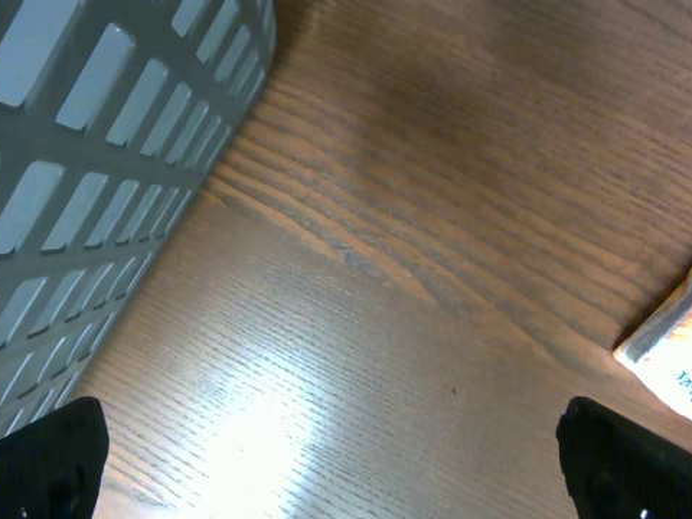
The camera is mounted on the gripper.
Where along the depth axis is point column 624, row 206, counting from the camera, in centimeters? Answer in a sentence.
The camera is 26.8 centimetres from point column 624, row 206.
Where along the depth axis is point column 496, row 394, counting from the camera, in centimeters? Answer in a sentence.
The camera is 27.3 centimetres from point column 496, row 394.
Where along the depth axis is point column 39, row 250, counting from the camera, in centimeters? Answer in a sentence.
The camera is 14.3 centimetres from point column 39, row 250.
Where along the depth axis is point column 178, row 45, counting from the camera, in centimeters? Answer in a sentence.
The camera is 14.8 centimetres from point column 178, row 45.
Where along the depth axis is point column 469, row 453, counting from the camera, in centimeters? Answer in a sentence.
The camera is 27.4 centimetres from point column 469, row 453.
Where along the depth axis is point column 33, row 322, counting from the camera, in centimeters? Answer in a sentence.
The camera is 16.9 centimetres from point column 33, row 322.
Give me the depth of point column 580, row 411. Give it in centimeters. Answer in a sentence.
The camera is 8.8 centimetres from point column 580, row 411.
